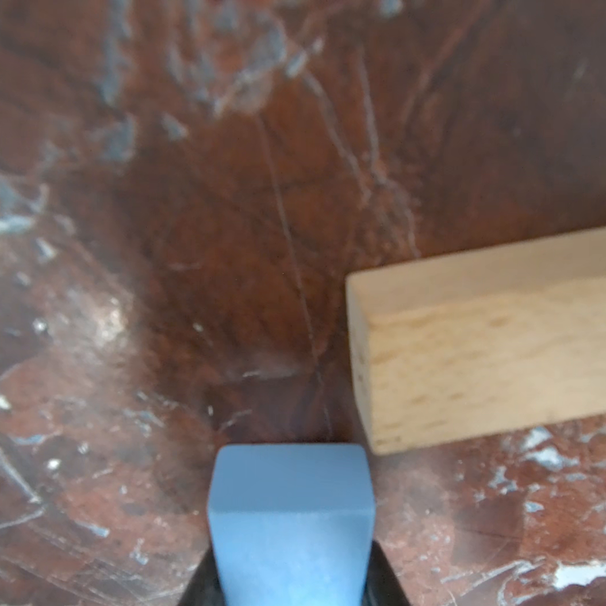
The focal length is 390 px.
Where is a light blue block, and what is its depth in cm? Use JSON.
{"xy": [291, 497], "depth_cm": 6.8}
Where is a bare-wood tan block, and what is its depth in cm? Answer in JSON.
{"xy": [578, 324], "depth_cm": 5.2}
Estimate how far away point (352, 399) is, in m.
0.07
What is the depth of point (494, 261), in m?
0.06
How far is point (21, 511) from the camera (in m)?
0.08
